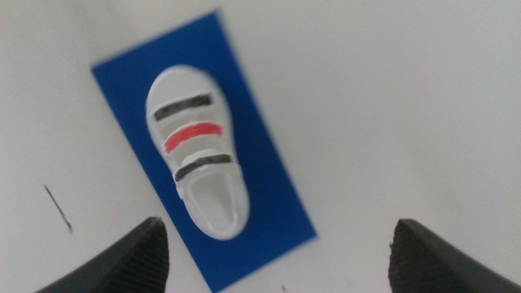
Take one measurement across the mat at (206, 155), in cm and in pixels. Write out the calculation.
Real span ≈ 18.4 cm
Endpoints: (153, 40), (259, 267)
Span in the image = √((259 − 153)² + (267 − 40)²) = 251 px
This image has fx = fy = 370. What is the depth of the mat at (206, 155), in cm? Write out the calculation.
Depth = focal length × real span / span in the image = 370 × 18.4 / 251 = 27.1 cm
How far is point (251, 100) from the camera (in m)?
0.271
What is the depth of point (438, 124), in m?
0.297
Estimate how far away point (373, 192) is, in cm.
29.5
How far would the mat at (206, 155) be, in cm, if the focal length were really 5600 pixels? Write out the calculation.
Depth = focal length × real span / span in the image = 5600 × 18.4 / 251 = 410.5 cm
